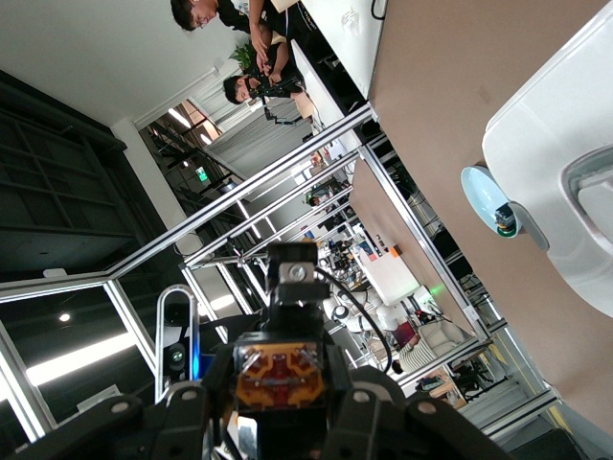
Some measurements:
Which lies at a shorter distance from the camera: the spot at <194, 224> or the spot at <486, 185>? The spot at <486, 185>
Which of these is closer to the viewer: the spot at <488, 223> or the spot at <107, 277>? The spot at <488, 223>
What distance separates the spot at <238, 191> from the camera in metres? 1.36 metres
Which of the two, the spot at <177, 236> or the spot at <435, 95>, is further from the camera? The spot at <177, 236>
